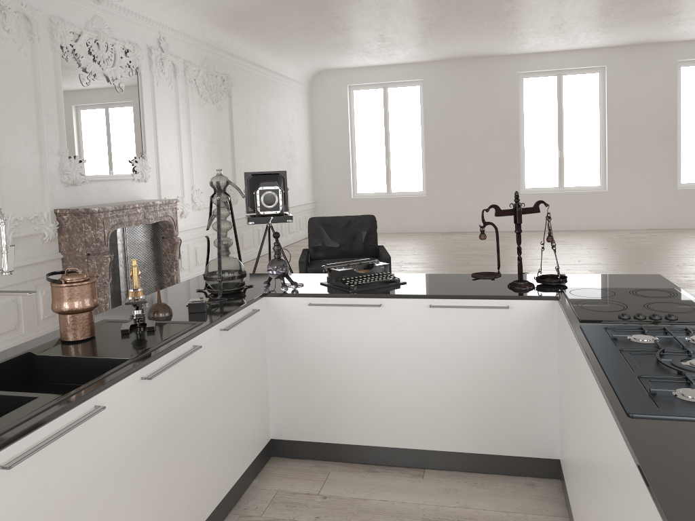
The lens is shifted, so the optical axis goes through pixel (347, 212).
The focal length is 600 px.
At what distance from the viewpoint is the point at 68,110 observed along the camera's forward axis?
601cm

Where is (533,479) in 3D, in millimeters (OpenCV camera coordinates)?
(890, 1275, 2866)

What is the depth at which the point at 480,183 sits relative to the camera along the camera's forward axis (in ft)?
43.8

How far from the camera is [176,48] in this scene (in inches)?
319

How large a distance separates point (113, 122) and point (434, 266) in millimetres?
4879

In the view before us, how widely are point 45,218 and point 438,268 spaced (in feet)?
17.3

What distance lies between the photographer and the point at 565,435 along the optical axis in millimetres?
2601

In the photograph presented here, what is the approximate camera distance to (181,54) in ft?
27.0

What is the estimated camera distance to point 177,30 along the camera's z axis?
810 centimetres

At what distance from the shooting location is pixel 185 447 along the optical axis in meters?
2.31

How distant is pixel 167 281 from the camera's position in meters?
7.10

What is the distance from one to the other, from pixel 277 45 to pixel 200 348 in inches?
364

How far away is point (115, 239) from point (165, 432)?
5.12 m

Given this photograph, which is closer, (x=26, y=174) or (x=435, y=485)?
(x=435, y=485)

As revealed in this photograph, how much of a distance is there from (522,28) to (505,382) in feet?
28.9

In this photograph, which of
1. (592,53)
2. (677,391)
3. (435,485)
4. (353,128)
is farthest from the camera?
(353,128)

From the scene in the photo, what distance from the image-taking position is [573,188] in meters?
13.0

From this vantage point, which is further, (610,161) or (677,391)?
(610,161)

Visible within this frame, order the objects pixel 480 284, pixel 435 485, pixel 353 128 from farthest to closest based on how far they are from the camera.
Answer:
pixel 353 128
pixel 480 284
pixel 435 485

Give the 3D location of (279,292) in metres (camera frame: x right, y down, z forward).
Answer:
(-0.36, 0.42, 3.14)

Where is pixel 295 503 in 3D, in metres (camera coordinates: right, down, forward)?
(-0.24, 1.33, 2.74)

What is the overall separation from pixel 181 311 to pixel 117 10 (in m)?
5.21
